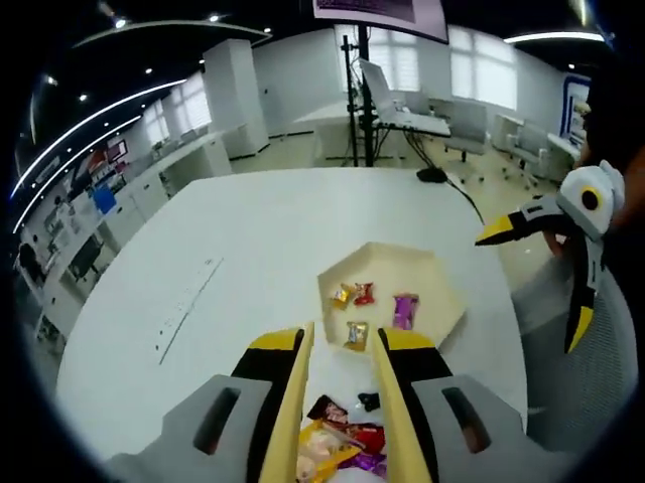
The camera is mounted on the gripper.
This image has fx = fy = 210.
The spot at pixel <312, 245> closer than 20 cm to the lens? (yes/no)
No.
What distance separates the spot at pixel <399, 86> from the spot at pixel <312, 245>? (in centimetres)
431.0 cm.
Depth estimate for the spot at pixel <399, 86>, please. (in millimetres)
3259 mm.
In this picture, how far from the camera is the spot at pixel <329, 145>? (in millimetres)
2319 mm.
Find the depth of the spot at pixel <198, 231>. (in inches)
20.4 in.
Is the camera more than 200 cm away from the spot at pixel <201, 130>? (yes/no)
Yes.
